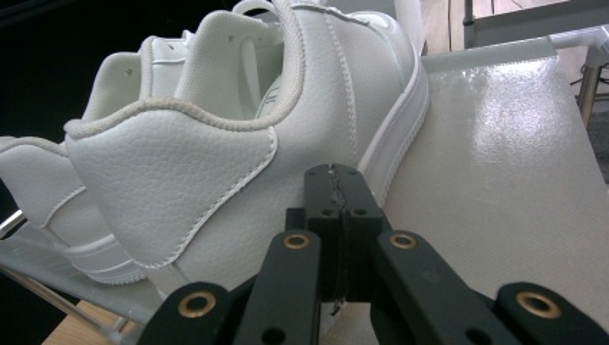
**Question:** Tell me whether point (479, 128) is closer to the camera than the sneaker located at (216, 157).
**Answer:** Nope.

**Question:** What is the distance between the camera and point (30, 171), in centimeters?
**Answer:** 14.5

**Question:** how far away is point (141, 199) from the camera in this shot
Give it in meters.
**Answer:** 0.091

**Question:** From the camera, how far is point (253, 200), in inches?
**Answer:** 3.9

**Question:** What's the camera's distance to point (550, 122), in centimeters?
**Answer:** 17.3

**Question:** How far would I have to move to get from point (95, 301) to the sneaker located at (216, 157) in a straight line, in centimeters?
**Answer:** 15.3

